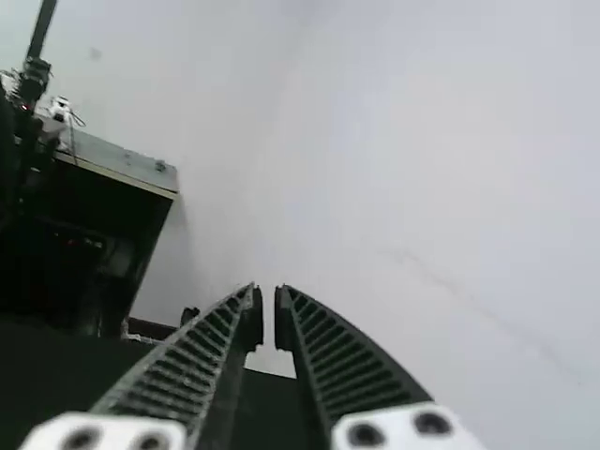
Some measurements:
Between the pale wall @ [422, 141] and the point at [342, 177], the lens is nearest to the pale wall @ [422, 141].
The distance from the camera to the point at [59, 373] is 421mm.
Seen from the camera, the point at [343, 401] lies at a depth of 86mm.
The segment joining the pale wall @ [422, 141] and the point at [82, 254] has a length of 1237mm.
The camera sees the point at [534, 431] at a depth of 486mm.
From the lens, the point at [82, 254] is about 1469mm away.
